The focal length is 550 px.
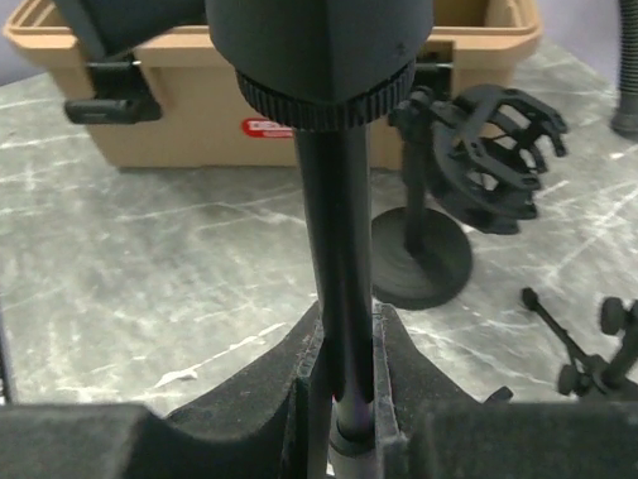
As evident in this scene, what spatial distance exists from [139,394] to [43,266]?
0.181 meters

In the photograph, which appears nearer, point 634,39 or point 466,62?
point 466,62

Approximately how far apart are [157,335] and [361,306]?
1.370ft

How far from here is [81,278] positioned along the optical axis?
537 mm

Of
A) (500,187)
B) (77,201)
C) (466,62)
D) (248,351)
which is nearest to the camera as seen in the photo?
(500,187)

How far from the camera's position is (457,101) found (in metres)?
0.371

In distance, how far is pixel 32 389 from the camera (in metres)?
0.471

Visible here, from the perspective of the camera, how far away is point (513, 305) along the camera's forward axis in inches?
18.43

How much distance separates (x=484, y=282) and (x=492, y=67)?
0.186 meters

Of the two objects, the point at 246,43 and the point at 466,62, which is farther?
the point at 466,62

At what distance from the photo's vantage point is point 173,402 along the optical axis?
1.474ft

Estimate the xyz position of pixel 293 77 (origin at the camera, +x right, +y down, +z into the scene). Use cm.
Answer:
(-0.3, -1.9, 6.6)

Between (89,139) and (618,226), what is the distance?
586mm

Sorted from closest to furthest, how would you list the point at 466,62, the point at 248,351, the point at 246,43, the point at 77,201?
the point at 246,43, the point at 466,62, the point at 248,351, the point at 77,201

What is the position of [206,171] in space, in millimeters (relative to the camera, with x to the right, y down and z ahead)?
(-120, -74, 611)

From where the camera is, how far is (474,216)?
1.146 ft

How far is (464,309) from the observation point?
0.471 metres

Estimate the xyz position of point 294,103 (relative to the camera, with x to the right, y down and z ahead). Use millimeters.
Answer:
(-3, -17, 69)

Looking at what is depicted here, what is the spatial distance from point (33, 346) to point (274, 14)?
0.510 metres

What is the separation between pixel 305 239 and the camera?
1.766 feet

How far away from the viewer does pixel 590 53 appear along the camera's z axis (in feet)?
2.155

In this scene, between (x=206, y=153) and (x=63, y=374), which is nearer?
(x=63, y=374)

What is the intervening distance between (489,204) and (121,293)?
350mm
